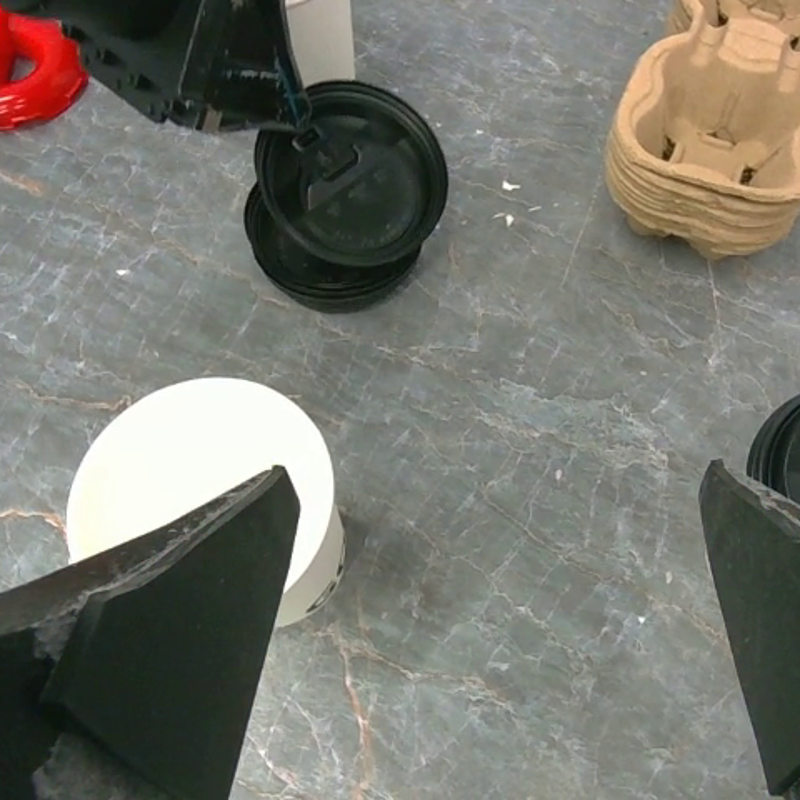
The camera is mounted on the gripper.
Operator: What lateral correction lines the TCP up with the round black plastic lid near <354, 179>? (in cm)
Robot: Taken left-right from the claw, the round black plastic lid near <354, 179> is located 7.4 centimeters left.
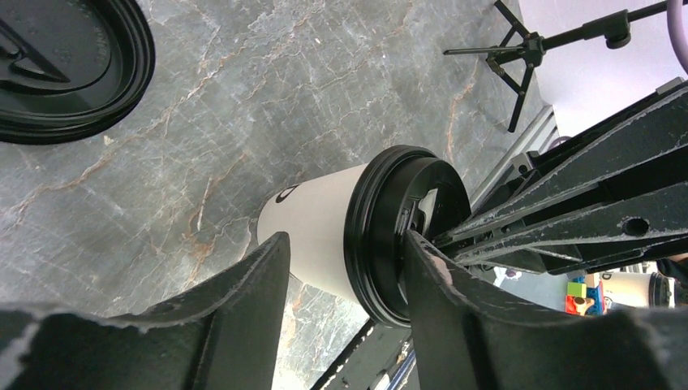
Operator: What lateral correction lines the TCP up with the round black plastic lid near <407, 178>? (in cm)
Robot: Taken left-right from the claw, the round black plastic lid near <407, 178> is located 2.7 centimeters right.
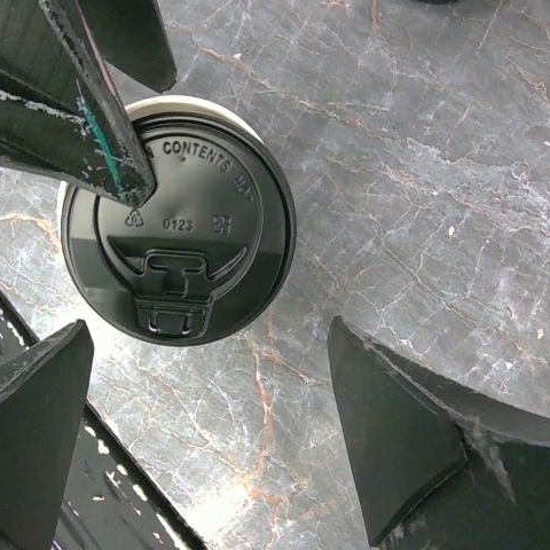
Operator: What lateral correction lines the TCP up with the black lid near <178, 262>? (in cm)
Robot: Taken left-right from the claw, the black lid near <178, 262> is located 1.1 centimeters left.
